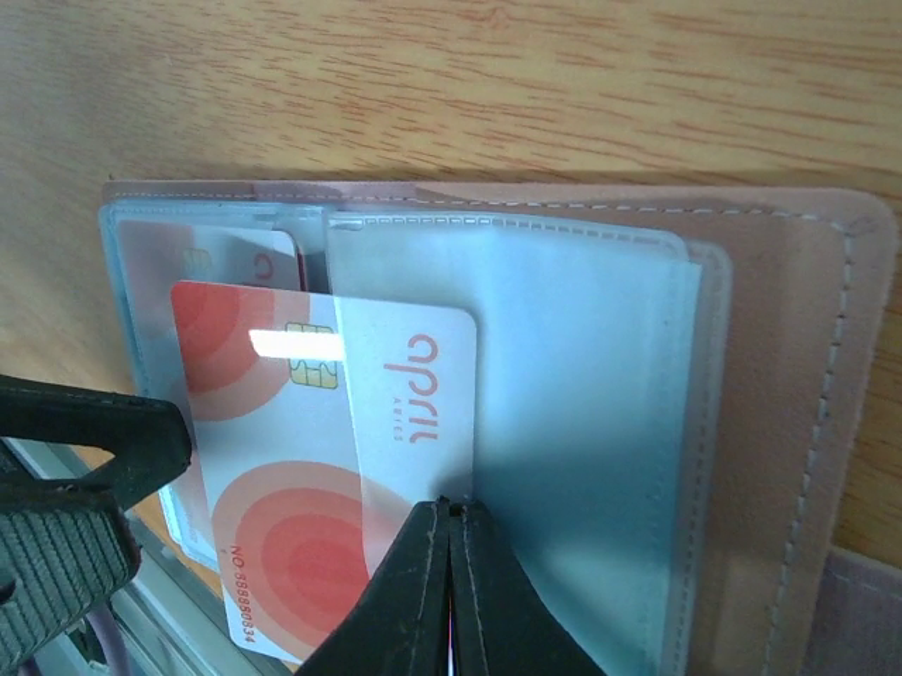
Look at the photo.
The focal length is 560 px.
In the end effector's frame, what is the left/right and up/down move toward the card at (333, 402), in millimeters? 21 mm to the left and 18 mm up
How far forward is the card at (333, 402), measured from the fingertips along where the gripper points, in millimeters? about 12 mm
